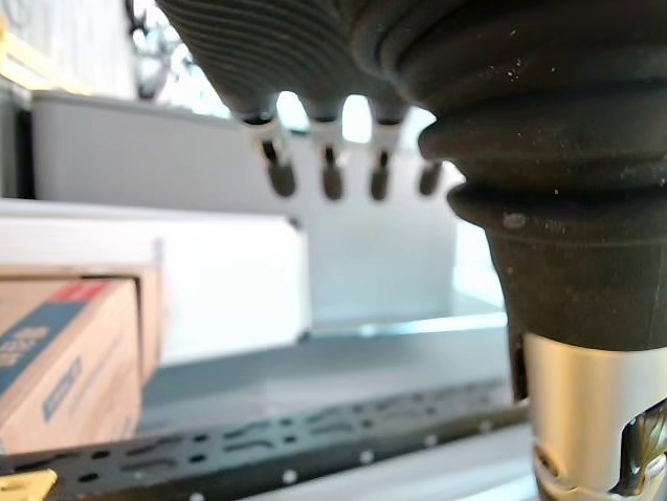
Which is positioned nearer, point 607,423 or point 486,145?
point 486,145

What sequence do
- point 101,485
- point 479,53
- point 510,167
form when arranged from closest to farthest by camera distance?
point 479,53
point 510,167
point 101,485

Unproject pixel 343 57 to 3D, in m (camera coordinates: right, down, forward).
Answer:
(0.003, -0.061, 0.103)

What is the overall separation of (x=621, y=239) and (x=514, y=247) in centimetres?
4.5

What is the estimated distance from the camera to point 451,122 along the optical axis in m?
0.073

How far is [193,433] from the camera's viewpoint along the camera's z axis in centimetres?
24.5

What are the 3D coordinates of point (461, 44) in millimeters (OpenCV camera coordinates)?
(25, -40, 63)

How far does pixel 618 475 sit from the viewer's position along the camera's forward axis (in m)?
0.113

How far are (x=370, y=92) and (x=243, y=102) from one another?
0.153 feet

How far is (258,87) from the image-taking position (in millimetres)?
115

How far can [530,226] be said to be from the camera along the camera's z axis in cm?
9.4

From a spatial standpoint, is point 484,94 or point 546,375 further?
point 546,375

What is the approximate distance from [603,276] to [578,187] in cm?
4.6

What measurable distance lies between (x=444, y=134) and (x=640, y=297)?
0.272ft

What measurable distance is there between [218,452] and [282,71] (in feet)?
0.809

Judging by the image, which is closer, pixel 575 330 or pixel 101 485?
pixel 575 330

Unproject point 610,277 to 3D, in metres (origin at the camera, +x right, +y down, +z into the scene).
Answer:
(0.085, 0.008, 0.094)

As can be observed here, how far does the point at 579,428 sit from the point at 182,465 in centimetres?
23.3

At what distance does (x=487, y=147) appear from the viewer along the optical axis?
6.8 cm

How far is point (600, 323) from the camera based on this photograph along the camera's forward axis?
0.102 m

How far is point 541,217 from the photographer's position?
0.084m

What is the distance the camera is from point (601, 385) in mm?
108

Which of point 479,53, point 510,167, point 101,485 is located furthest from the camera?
point 101,485
